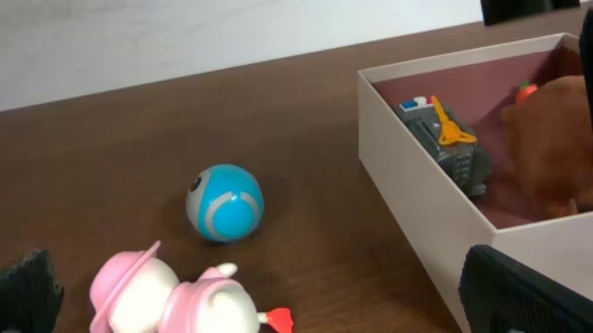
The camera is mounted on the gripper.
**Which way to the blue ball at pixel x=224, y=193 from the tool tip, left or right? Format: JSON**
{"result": "left"}

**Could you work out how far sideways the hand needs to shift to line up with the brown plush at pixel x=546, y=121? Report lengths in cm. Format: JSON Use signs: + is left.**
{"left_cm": -20.8}

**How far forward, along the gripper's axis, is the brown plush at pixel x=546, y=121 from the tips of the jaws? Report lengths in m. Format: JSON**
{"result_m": 0.207}

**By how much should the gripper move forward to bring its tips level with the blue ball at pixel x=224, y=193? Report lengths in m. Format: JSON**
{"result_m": 0.178}

